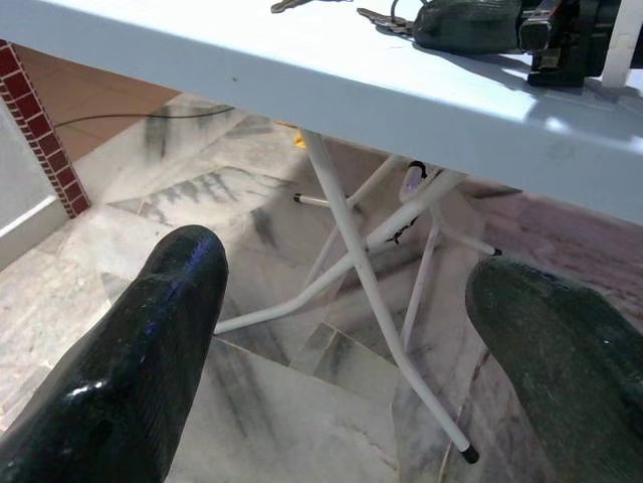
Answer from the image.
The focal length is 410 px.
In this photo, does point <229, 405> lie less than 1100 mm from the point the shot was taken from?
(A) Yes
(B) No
(A)
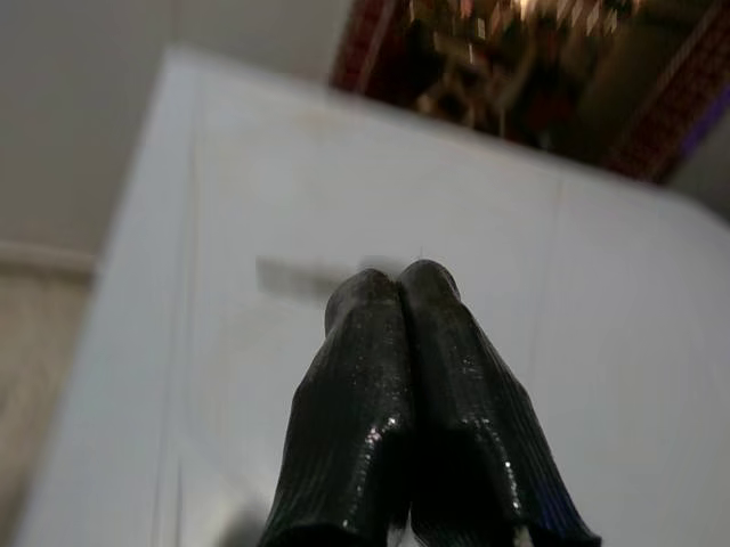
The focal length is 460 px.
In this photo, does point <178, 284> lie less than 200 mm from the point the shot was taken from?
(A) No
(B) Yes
(B)
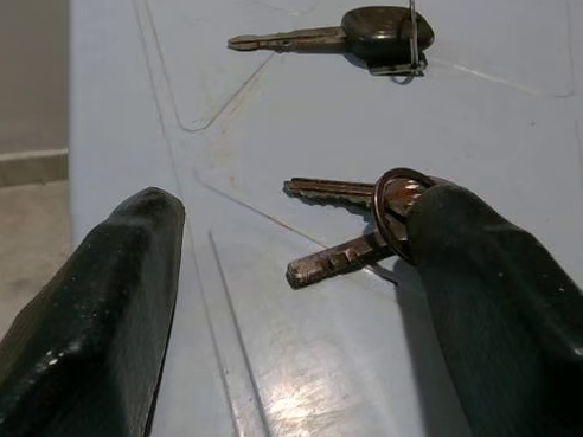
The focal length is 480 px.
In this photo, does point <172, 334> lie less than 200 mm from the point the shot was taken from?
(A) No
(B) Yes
(B)
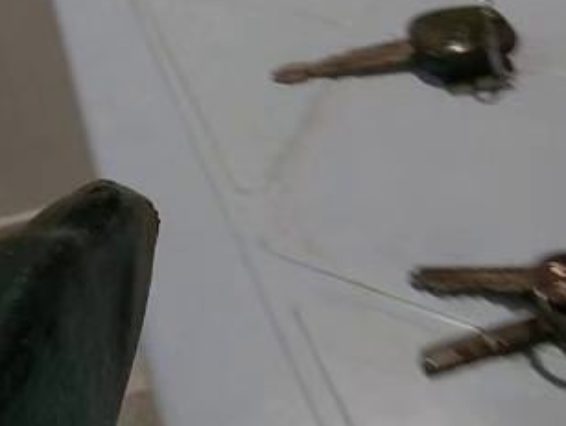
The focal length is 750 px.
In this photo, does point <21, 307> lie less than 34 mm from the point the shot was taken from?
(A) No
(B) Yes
(A)
